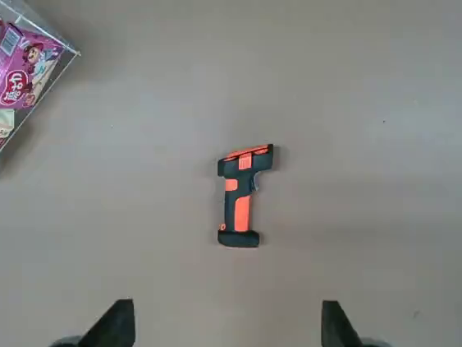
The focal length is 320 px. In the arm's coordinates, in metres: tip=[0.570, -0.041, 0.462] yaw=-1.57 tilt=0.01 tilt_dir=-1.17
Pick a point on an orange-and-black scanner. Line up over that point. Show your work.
Orange-and-black scanner: pixel (239, 168)
Spot straight below the gripper: (244, 201)
Gap right in the image ≈ -0.008 m
Gap up in the image ≈ 0.060 m
Image right, in the arm's axes = (cos(yaw), sin(yaw)) = (cos(-1.57), sin(-1.57)) = (0.001, -1.000)
Image up, in the arm's axes = (-sin(yaw), cos(yaw)) = (1.000, 0.001)
Move = gap right * image right + gap up * image up = -0.008 * (0.001, -1.000) + 0.060 * (1.000, 0.001) = (0.060, 0.008) m
Goal = tip + move = (0.570, -0.041) + (0.060, 0.008) = (0.630, -0.033) m
Length of the move = sqrt(0.060^2 + 0.008^2) = 0.061 m
Lined up already (within 0.02 m)? 0.061 >= 0.02, so no
